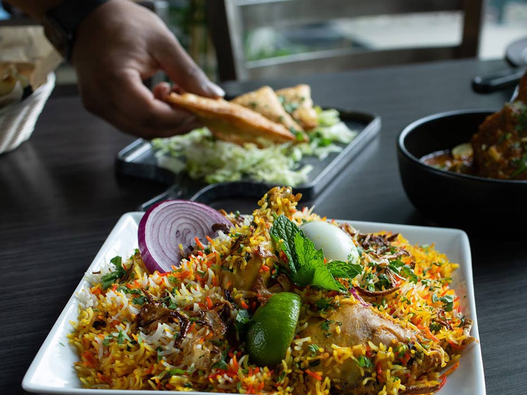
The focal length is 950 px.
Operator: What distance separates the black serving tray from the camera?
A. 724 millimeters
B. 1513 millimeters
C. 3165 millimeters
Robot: A
